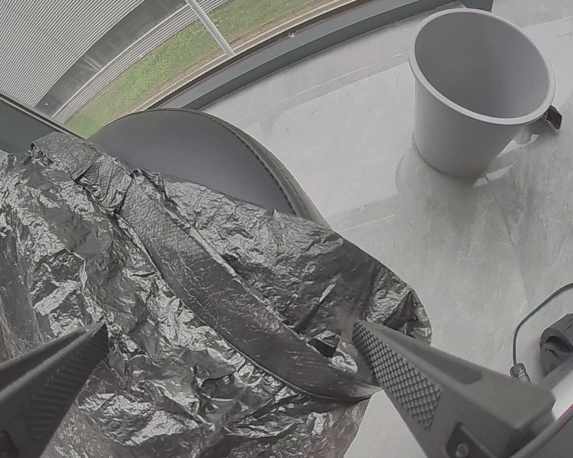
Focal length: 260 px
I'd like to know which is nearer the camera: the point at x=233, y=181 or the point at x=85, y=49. The point at x=233, y=181
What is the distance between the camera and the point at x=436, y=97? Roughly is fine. Roughly 30 centimetres
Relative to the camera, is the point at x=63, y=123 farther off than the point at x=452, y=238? Yes
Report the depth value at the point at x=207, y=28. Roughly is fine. Roughly 54 centimetres
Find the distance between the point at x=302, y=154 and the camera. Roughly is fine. Roughly 61 centimetres
